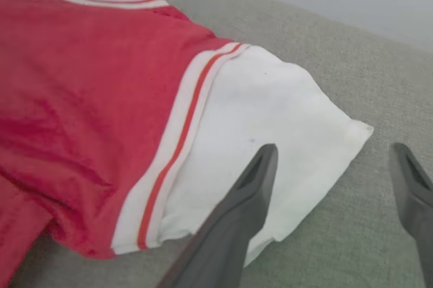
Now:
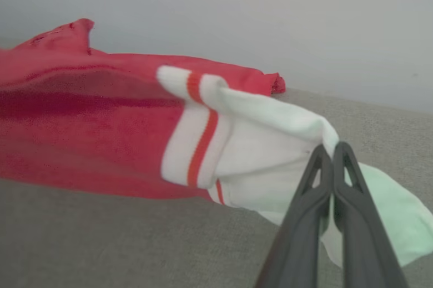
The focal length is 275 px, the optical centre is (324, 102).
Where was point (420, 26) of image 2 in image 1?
out of view
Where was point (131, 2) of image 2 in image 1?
out of view
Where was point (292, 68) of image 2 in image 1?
out of view
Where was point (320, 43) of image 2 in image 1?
out of view
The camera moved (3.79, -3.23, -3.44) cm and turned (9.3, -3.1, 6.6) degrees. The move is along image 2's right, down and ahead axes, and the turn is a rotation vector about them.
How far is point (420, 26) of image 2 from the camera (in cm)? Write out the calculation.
In image 1: out of view, so can't triangulate
Estimated depth ≈ 39.7 cm
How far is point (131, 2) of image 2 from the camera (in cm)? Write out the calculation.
In image 1: out of view, so can't triangulate
Estimated depth ≈ 41.3 cm
